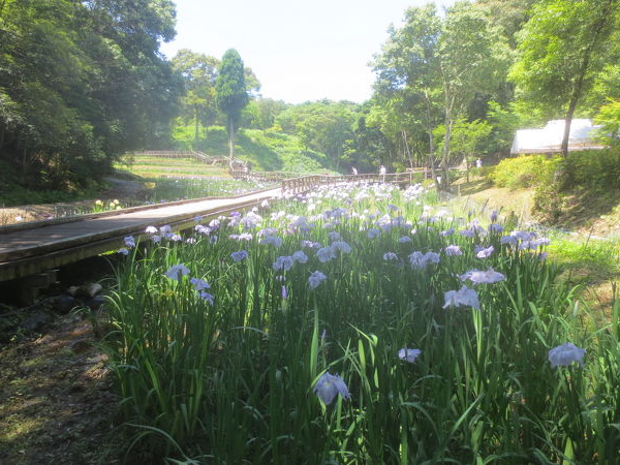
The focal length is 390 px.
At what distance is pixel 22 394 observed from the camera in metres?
2.29

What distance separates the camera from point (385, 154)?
43308mm

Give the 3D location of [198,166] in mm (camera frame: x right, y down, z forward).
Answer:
(-9838, -5814, 34742)

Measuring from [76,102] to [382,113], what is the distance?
16214 mm

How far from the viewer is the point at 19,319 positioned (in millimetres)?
3380

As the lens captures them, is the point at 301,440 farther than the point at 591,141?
No

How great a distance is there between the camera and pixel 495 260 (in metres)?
2.98

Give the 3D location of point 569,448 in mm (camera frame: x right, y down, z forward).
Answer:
(789, 658, 1204)

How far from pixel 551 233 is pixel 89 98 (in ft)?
50.8

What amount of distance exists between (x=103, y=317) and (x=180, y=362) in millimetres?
2157

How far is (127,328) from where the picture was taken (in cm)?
228

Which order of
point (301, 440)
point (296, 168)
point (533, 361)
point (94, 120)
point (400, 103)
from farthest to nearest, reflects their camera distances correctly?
point (296, 168), point (400, 103), point (94, 120), point (533, 361), point (301, 440)

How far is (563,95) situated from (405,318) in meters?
12.8

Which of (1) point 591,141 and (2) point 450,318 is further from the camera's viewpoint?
(1) point 591,141

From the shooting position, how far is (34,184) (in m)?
13.5

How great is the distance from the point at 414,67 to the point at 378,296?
17486mm

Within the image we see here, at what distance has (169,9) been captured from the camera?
22.6 meters

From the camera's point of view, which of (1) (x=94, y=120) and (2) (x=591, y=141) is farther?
(2) (x=591, y=141)

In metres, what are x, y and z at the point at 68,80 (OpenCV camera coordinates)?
(-6.64, -4.20, 10.76)

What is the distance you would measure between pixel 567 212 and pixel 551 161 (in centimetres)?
247

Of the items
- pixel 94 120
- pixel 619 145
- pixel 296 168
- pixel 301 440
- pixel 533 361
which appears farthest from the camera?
pixel 296 168

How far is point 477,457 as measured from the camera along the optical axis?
1.16 meters

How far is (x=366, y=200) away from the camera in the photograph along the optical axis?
7813mm
